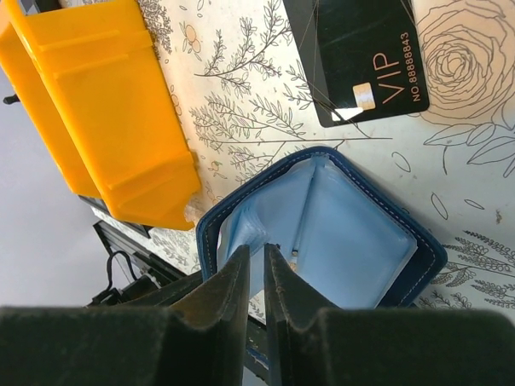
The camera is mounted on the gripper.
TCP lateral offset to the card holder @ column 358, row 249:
5.2 cm right
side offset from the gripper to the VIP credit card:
4.0 cm right
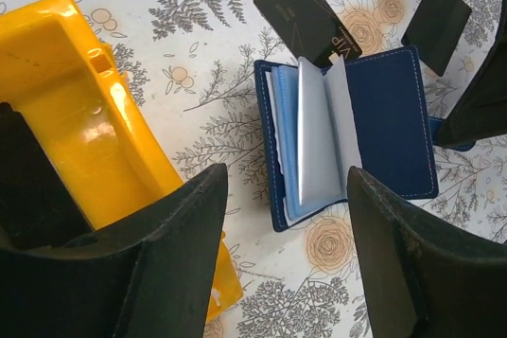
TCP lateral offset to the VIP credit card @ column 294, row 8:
0.4 cm right
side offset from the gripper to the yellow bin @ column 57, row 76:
13.3 cm left
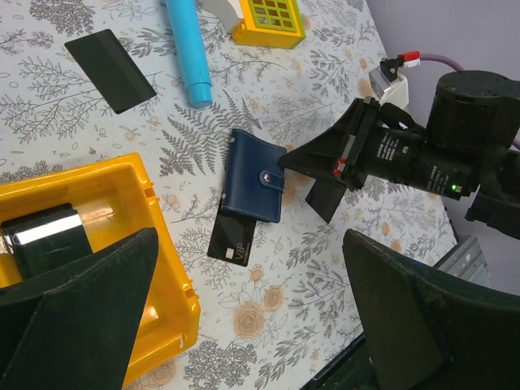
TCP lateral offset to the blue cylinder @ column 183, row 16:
8.0 cm left
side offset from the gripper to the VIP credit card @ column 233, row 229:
2.3 cm left
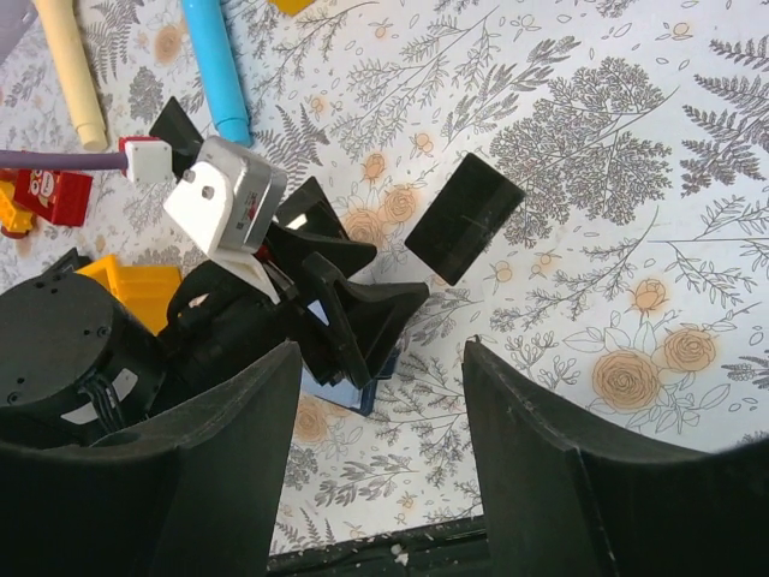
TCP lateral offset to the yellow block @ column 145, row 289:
22.5 cm left
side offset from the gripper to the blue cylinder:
15.2 cm left
